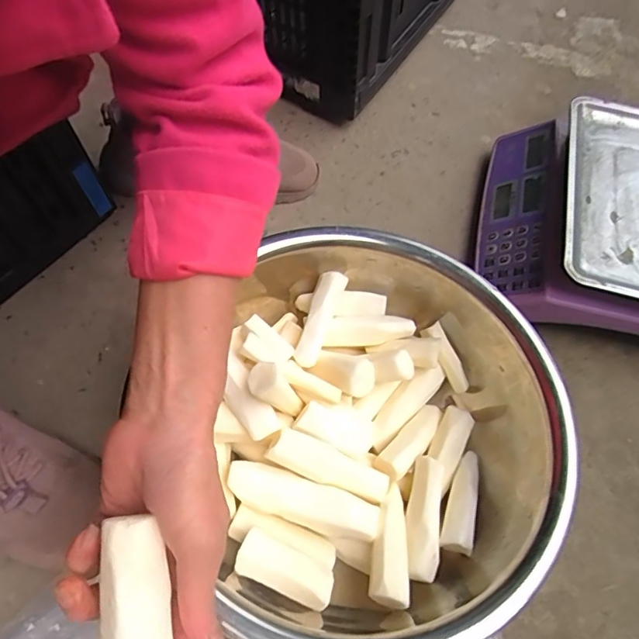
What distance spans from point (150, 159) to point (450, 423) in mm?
347

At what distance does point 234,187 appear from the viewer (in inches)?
11.16

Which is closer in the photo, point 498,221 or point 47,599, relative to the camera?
point 47,599

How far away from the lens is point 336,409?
44.6 cm

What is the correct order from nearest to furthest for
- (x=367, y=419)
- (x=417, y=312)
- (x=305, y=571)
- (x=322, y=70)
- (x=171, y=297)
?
(x=171, y=297) < (x=305, y=571) < (x=367, y=419) < (x=417, y=312) < (x=322, y=70)

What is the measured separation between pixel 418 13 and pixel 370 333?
50.3cm

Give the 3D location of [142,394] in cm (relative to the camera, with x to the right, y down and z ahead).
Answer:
(-9.6, 4.0, 26.3)

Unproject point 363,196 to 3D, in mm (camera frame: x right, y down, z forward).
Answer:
(56, -158, 626)

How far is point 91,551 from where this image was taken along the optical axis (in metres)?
0.25

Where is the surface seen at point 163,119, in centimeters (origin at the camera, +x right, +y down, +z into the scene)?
(-9.1, -11.6, 28.3)

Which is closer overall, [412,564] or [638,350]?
[412,564]

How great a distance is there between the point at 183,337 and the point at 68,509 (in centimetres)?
25.2

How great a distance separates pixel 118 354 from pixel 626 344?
556 millimetres

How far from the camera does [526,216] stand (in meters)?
0.54

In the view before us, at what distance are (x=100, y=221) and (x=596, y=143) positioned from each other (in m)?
0.57

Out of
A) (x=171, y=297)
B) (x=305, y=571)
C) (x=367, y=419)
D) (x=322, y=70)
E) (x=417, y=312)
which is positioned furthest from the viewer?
(x=322, y=70)

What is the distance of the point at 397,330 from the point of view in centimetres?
47.5

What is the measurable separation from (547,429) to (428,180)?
0.37 metres

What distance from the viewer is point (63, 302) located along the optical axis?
21.46 inches

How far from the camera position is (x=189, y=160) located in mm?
274

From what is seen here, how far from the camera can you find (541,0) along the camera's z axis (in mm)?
775

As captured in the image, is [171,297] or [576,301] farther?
[576,301]

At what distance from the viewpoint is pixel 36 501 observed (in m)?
0.41
